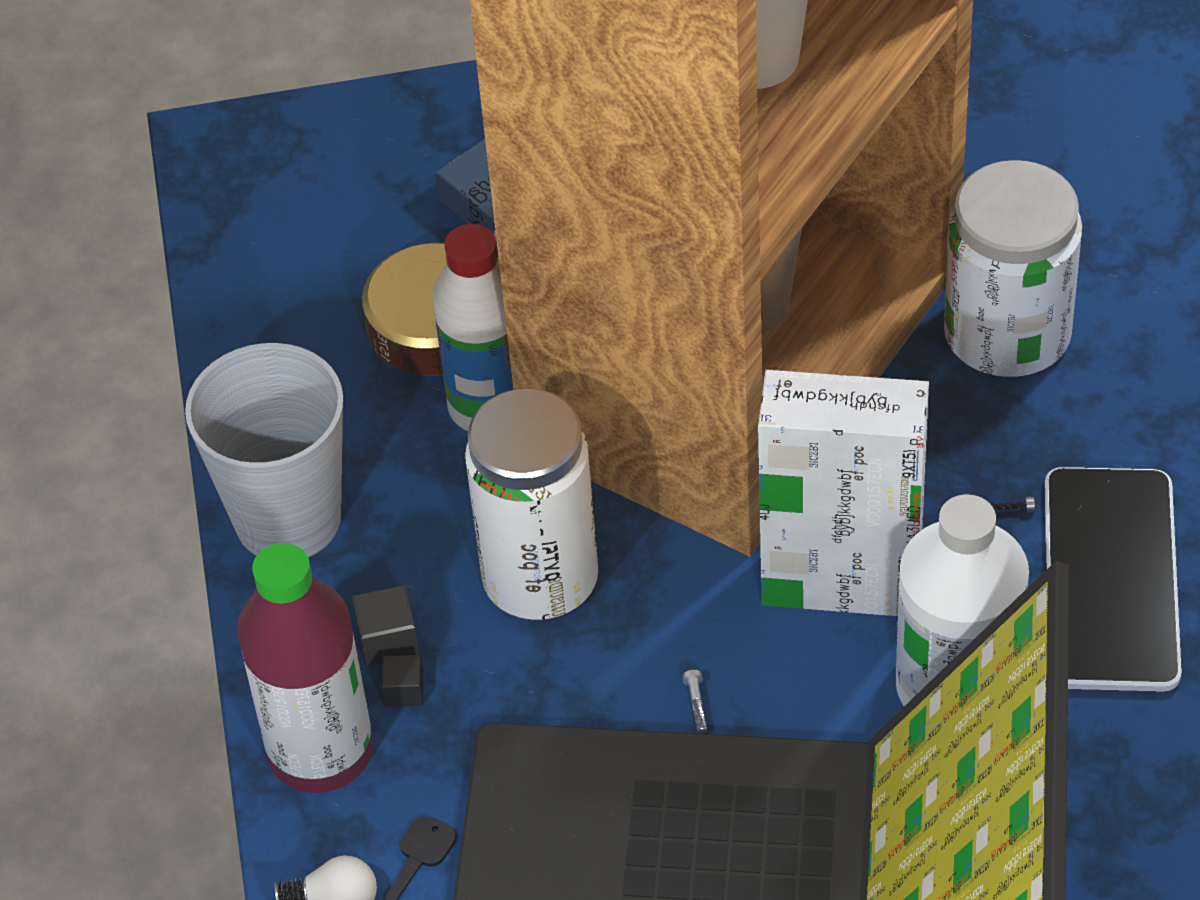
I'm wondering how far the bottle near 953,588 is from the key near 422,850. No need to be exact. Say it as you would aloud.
thirty-three centimetres

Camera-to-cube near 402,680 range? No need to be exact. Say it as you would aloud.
one hundred eighty-eight centimetres

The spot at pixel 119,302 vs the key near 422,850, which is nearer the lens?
the key near 422,850

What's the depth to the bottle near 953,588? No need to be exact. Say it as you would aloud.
one hundred seventy-eight centimetres

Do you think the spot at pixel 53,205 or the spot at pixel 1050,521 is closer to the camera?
the spot at pixel 1050,521

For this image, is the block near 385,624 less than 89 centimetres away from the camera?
no

